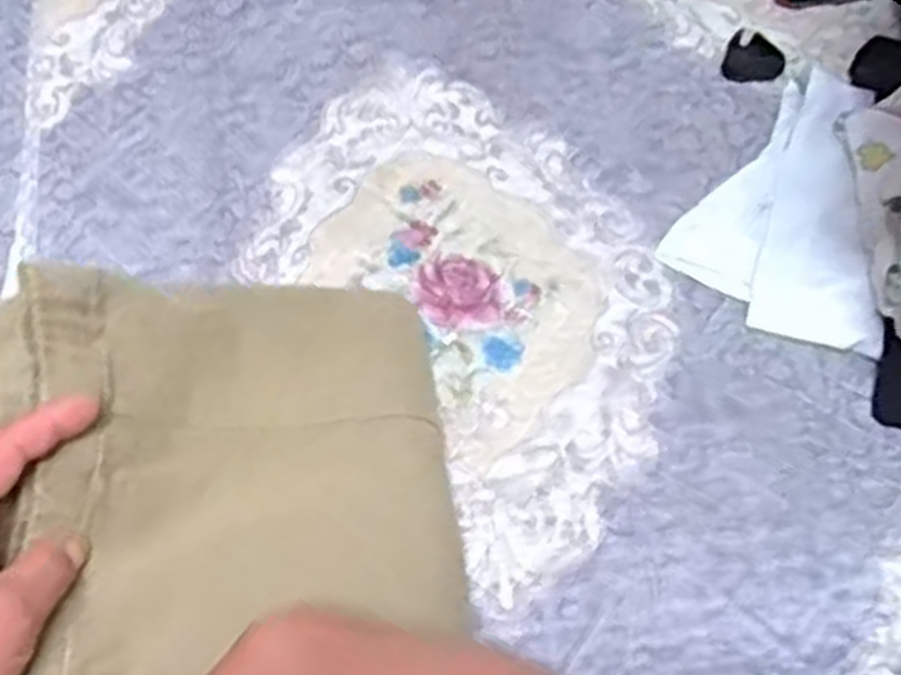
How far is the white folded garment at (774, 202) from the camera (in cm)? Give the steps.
Opposite edges: (815, 67), (815, 344)
Physical size ~ 15.8 cm
Apparent size = 344 - 67 = 277 px
Focal length ~ 1050 px
Distance = focal length * physical size / apparent size = 1050 * 15.8 / 277 = 59.9 cm
